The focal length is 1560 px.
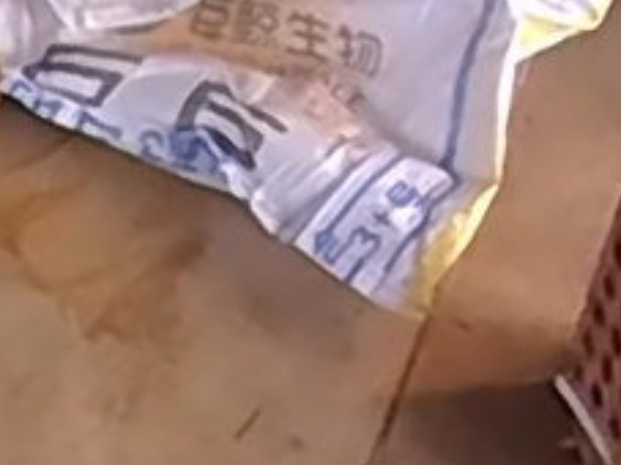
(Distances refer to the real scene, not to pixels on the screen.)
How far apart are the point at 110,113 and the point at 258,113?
0.356 ft

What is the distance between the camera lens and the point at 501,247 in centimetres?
113.3

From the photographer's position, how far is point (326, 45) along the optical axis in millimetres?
1152

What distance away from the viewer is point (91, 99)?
1116 millimetres

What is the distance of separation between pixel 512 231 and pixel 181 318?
24.9 centimetres

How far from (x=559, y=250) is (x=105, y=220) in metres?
0.327

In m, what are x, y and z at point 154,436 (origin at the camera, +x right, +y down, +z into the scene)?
(-0.102, 0.133, 1.024)

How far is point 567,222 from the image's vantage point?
3.748ft

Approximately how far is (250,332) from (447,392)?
0.138m

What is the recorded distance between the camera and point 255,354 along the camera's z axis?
1.061m

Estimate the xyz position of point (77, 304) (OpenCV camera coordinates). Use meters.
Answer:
(-0.162, 0.051, 1.083)

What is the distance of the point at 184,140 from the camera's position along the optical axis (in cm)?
109.3

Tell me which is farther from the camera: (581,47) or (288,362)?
(581,47)

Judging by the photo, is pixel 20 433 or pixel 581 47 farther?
pixel 581 47

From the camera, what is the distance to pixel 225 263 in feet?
3.604

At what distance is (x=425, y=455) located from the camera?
104.1cm

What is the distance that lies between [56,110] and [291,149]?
0.177 m

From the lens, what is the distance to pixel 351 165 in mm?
1075

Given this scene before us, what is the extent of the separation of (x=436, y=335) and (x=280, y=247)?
0.121 metres

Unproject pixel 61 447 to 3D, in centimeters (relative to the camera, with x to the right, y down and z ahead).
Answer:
(-16.2, 14.0, 101.3)
